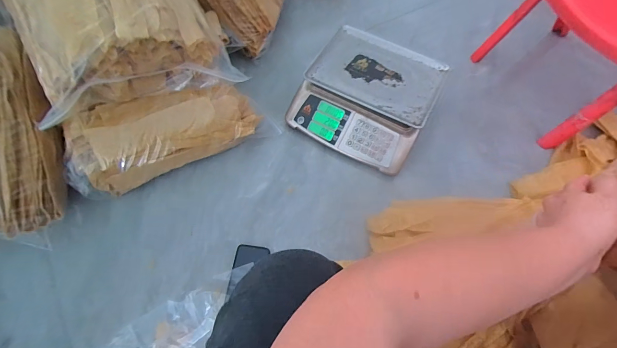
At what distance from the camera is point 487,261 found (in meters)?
0.243

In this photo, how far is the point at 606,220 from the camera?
0.948 feet

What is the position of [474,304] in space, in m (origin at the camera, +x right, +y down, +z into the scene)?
(0.120, 0.095, 0.228)

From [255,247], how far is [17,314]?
0.538 metres

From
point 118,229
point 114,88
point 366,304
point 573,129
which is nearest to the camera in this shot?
point 366,304

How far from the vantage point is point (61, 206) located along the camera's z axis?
72.3cm

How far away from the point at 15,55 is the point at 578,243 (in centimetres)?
95.1

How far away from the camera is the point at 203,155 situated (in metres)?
0.786

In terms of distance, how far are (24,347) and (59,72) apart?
0.614 meters

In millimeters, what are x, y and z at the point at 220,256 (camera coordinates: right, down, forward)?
(-203, 191, 730)

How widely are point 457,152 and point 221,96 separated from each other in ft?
2.128

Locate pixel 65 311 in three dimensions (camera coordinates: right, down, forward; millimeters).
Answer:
(-551, 311, 715)

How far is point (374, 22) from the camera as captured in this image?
1.104m

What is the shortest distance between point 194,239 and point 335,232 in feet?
1.101

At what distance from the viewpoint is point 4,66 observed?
625mm

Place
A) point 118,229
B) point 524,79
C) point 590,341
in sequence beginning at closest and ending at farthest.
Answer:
point 590,341
point 118,229
point 524,79

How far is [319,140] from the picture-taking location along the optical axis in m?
0.847

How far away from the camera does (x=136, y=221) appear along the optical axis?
0.740 m

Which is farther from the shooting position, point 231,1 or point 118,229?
point 231,1

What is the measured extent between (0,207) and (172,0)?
547mm

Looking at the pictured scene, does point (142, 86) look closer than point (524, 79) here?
Yes

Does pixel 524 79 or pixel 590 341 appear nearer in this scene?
pixel 590 341

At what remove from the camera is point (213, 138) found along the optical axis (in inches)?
30.09
